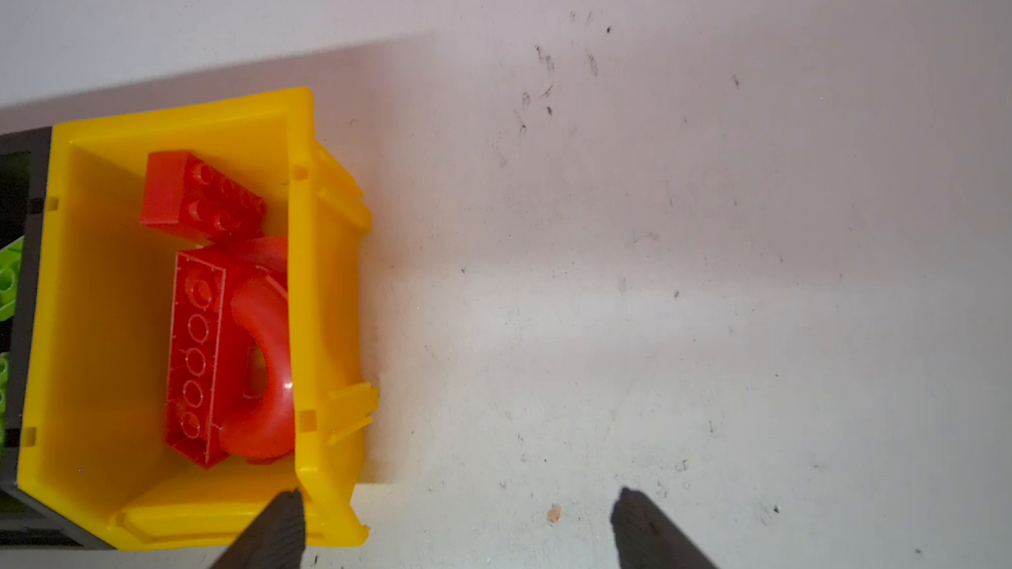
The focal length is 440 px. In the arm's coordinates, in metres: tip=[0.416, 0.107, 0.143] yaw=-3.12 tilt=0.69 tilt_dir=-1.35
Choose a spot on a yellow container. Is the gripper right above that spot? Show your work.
Yellow container: at (99, 467)
Going straight down, the gripper lands at: (492, 429)
Error right in the image ≈ -0.166 m
Error up in the image ≈ -0.010 m
Image right, in the arm's axes = (cos(yaw), sin(yaw)) = (cos(-3.12), sin(-3.12)) = (-1.000, -0.022)
Image up, in the arm's axes = (-sin(yaw), cos(yaw)) = (0.022, -1.000)
Move = error right × image right + error up × image up = -0.166 × (-1.000, -0.022) + (-0.010) × (0.022, -1.000) = (0.166, 0.014) m
Goal = tip + move = (0.416, 0.107) + (0.166, 0.014) = (0.582, 0.121) m
Length of the move = √(0.166² + 0.014²) = 0.167 m
Lined up (within 0.02 m)? 0.167 ≥ 0.02, so no
